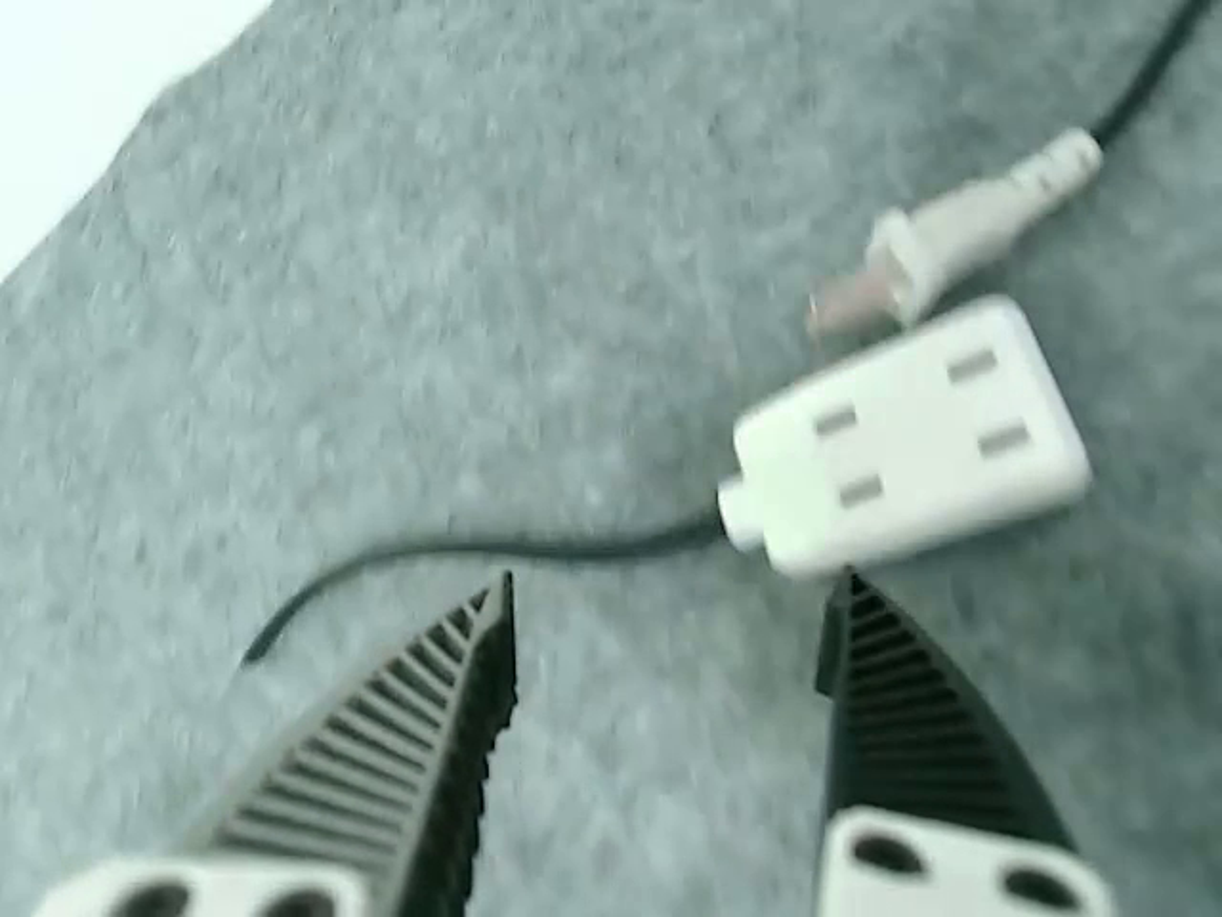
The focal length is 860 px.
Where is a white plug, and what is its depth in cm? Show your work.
Location: (936, 438)
Edge pixels: (728, 534), (1056, 386)
Apparent size = √((1056 - 728)² + (534 - 386)²) = 360 px
Real size ≈ 5.7 cm
Depth = focal length × real size / apparent size = 860 × 5.7 / 360 = 13.6 cm
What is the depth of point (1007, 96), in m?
0.16
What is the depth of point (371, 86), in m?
0.24
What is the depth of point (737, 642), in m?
0.16
